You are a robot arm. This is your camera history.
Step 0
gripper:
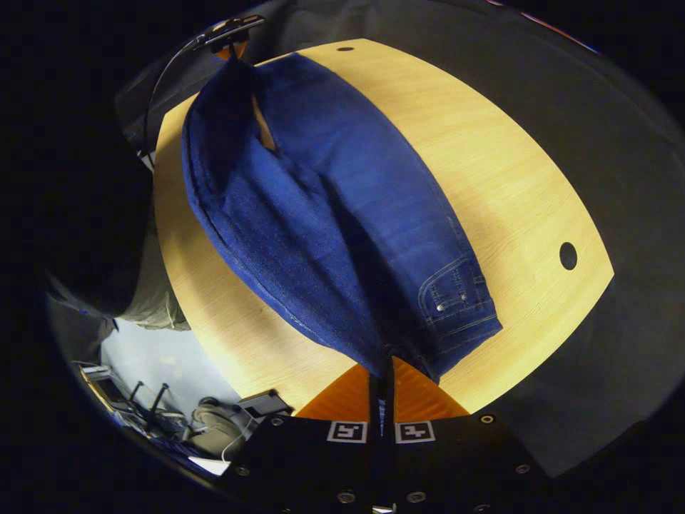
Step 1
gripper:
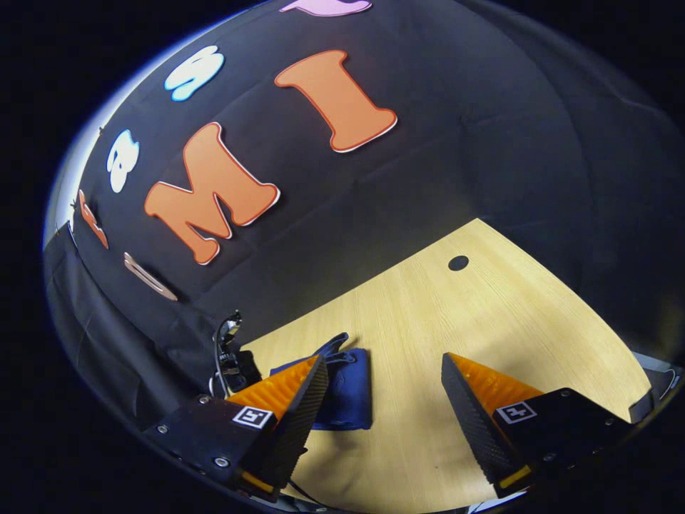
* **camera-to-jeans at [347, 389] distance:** 0.377 m
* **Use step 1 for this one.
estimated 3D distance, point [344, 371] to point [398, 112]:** 0.649 m
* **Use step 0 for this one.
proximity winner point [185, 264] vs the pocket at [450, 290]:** The pocket at [450, 290]
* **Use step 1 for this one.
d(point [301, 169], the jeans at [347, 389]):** 0.539 m
